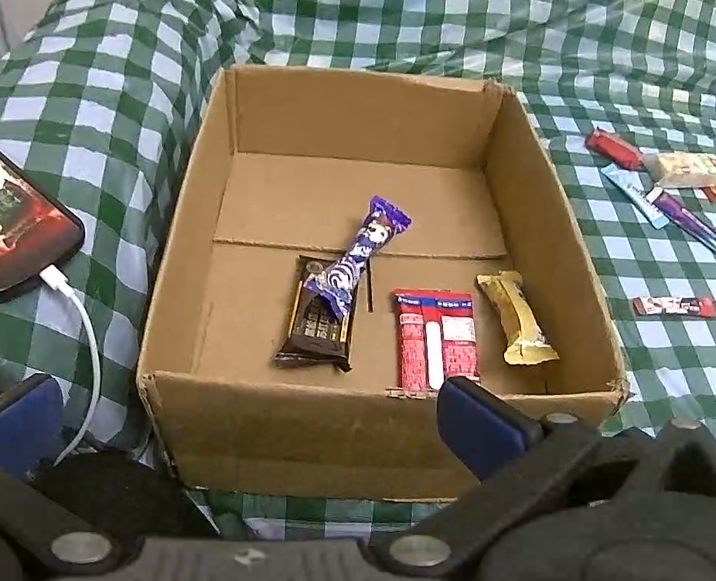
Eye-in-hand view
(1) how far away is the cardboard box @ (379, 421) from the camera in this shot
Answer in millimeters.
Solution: 307 mm.
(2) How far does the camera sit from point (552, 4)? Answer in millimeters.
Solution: 706 mm.
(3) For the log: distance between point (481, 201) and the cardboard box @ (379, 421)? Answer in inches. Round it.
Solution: 12 in.
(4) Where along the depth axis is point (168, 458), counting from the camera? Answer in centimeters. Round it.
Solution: 34 cm.
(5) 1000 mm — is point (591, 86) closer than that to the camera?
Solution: Yes.
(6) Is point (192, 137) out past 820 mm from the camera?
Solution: No.
